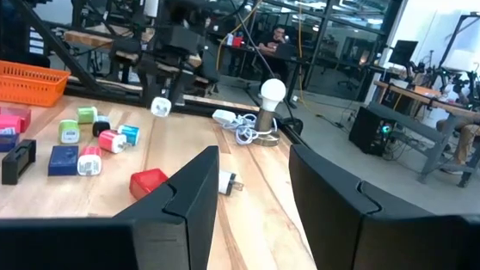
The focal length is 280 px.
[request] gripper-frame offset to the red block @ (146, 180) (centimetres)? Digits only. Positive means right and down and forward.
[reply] [-13.2, +16.1, +23.2]
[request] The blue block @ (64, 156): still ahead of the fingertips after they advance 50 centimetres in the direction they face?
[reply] No.
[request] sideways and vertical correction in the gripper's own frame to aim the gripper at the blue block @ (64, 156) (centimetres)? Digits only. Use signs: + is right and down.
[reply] [-25.9, +14.3]
